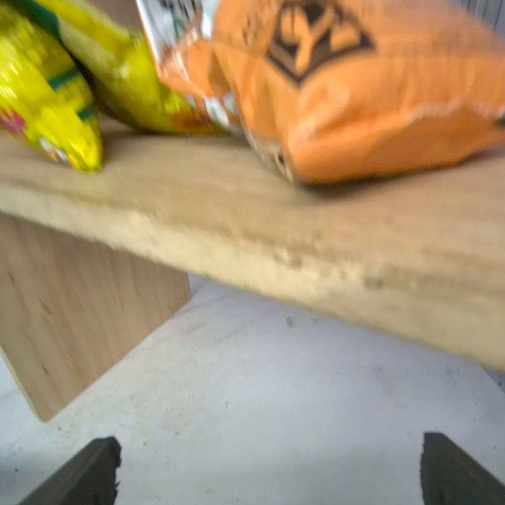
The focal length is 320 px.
side-to-side offset of the bag @ (x=362, y=85) from fingertips
Round it. right 2 cm
gripper pushed 1 cm where it points... still short of the bag @ (x=362, y=85)? yes
